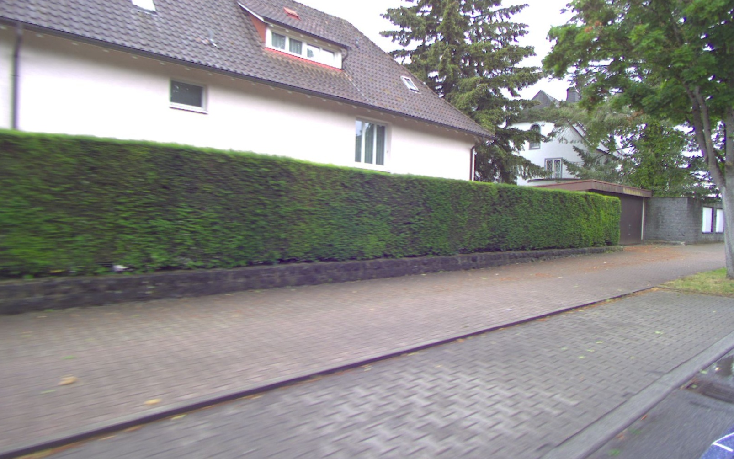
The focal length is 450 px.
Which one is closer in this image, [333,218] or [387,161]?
[333,218]

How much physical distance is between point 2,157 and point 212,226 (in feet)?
8.82

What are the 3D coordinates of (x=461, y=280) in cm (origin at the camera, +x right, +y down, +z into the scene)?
(191, 98, 918)

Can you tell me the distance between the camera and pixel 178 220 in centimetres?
669

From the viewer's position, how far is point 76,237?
5.86 metres

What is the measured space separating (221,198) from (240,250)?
0.85 meters

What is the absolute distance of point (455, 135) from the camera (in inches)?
775

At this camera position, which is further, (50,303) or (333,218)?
(333,218)

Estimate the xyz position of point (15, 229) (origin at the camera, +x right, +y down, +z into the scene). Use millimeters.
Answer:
(-4245, 4, 5445)

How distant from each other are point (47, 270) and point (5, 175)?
122 cm

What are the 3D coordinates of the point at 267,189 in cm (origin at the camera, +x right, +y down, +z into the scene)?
(-167, -65, 758)

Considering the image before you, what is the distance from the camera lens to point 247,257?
741cm

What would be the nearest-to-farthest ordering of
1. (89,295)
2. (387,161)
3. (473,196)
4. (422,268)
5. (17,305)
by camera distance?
(17,305), (89,295), (422,268), (473,196), (387,161)

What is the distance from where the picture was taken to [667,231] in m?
24.0

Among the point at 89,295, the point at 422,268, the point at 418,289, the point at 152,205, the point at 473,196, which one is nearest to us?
the point at 89,295

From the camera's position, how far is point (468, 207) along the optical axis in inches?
442

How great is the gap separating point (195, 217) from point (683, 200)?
2520 centimetres

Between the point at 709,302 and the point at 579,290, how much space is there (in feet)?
7.25

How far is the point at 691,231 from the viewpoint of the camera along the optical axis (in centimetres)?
2330

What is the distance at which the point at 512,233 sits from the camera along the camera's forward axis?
12512mm

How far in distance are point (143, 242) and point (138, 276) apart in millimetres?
484

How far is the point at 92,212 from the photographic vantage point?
5.97m

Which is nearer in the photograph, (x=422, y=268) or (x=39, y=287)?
(x=39, y=287)
